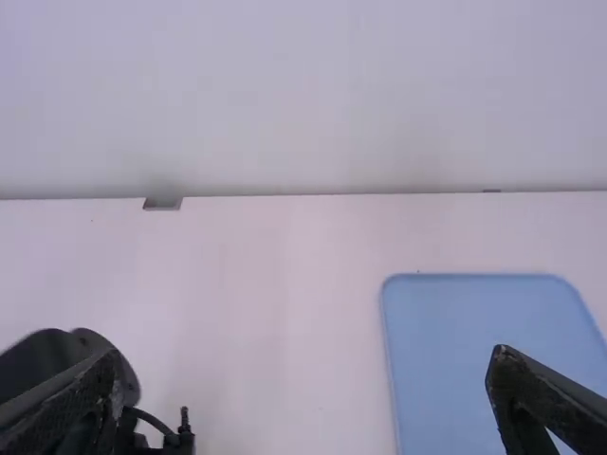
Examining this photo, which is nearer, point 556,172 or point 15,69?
point 15,69

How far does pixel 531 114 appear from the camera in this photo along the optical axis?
55.0 cm

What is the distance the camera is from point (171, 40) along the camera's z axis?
47.3cm

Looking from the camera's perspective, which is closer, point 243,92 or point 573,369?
point 573,369

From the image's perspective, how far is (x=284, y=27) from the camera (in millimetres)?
461

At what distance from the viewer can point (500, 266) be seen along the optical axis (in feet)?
1.768

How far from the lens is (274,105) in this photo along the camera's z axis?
54.2 cm

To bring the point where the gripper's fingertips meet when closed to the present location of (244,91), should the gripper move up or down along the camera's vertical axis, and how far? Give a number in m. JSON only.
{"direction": "up", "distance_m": 0.234}

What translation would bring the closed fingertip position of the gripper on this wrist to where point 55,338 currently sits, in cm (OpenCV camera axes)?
(-12.9, 2.0, 9.5)

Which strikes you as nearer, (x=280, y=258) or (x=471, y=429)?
(x=471, y=429)

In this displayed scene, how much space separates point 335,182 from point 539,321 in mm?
368

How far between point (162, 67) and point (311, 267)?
0.344 m

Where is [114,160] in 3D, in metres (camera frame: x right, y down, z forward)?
(-0.318, -0.119, 0.618)

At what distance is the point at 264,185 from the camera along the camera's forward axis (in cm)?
65.8

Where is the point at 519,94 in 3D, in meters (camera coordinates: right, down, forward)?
(0.307, -0.197, 0.527)

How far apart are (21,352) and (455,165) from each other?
0.618m

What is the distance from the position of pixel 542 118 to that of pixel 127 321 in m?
0.666

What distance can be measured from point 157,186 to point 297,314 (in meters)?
0.357

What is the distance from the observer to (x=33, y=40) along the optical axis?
47.3 centimetres

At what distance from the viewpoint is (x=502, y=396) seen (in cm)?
8.8

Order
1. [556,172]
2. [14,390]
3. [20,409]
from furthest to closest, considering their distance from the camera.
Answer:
[556,172] → [14,390] → [20,409]

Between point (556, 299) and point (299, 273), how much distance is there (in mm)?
353

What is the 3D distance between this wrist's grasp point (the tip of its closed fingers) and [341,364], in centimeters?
37.9

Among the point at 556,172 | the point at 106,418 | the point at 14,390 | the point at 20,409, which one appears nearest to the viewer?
the point at 20,409

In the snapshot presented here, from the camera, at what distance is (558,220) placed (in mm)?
596

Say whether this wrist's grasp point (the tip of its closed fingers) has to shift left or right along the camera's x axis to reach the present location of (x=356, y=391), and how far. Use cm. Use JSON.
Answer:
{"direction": "right", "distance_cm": 5.9}

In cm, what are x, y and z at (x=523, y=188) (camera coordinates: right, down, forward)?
(39.0, -7.8, 66.0)
